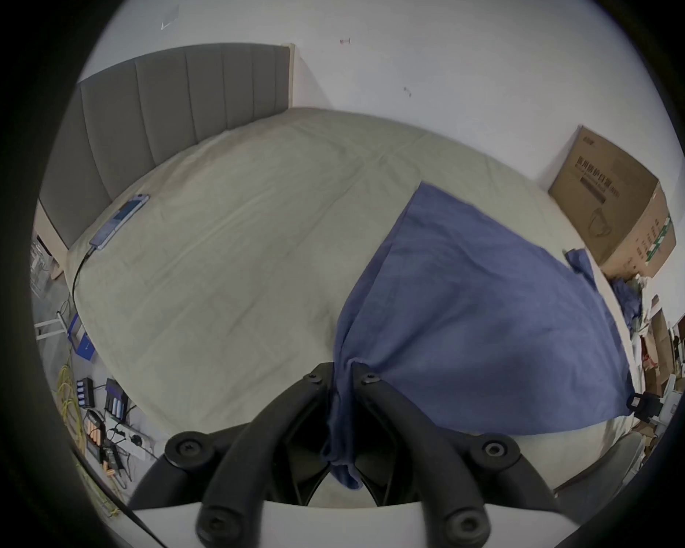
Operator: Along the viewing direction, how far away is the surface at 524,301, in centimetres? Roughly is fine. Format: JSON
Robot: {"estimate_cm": 20}
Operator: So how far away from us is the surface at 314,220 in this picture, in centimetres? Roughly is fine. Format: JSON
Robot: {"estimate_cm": 26}
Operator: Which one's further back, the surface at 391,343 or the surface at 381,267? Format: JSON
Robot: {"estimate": "surface at 381,267"}
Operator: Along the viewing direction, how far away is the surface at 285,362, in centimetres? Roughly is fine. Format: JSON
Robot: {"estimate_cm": 15}
